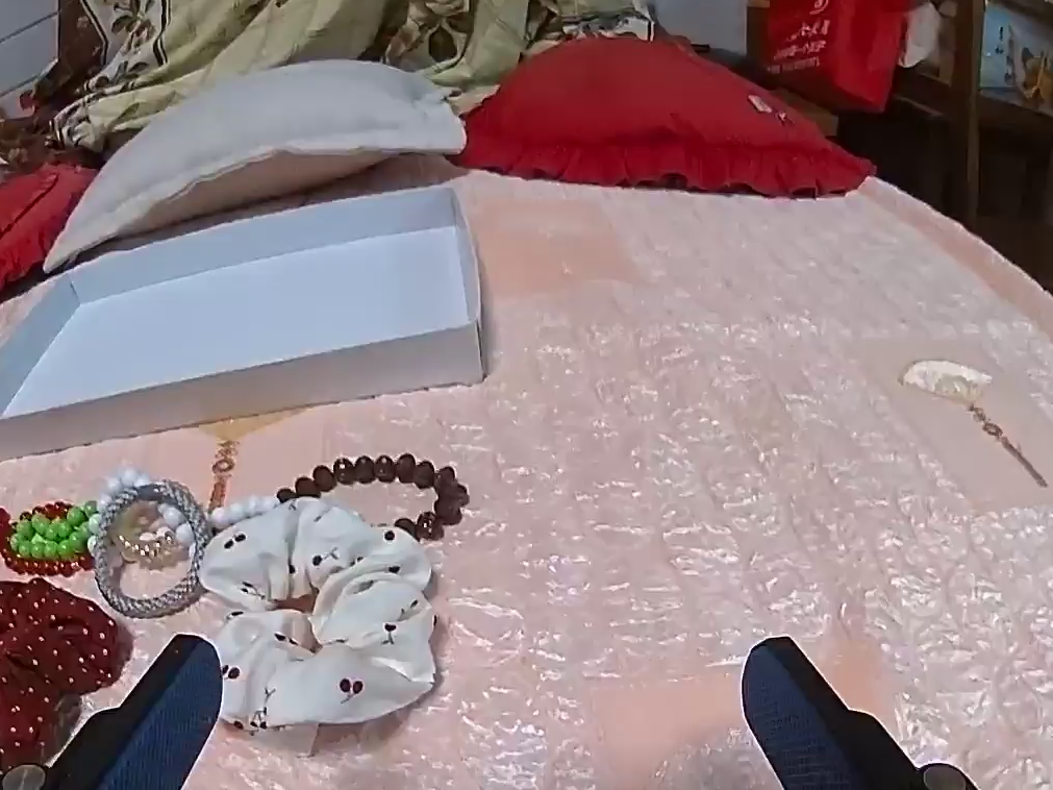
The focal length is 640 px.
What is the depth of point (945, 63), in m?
0.730
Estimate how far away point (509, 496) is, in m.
0.257
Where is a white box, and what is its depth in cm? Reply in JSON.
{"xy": [347, 298], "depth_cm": 39.1}
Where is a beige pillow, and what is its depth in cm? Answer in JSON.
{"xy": [266, 133], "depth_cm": 48.7}
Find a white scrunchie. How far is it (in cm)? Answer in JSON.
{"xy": [347, 661], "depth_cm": 17.2}
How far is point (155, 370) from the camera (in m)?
0.358
